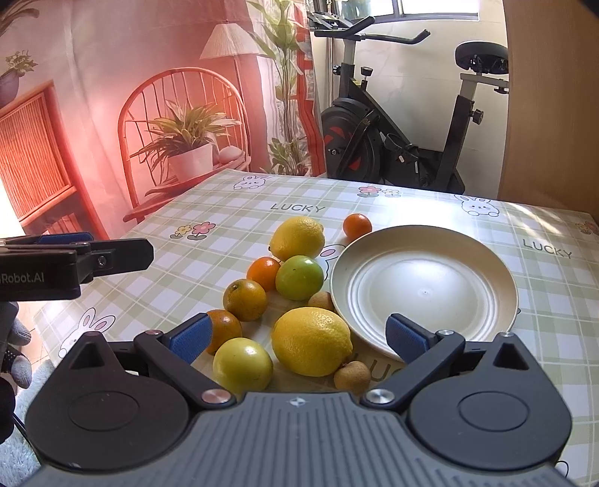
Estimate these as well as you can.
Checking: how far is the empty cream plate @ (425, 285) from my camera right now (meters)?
0.266

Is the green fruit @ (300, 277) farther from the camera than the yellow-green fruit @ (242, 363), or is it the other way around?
green fruit

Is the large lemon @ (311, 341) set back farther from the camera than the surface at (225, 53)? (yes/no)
No

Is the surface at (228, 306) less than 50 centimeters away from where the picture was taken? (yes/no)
Yes

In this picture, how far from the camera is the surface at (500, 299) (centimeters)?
21.6

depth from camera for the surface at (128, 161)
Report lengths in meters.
0.596

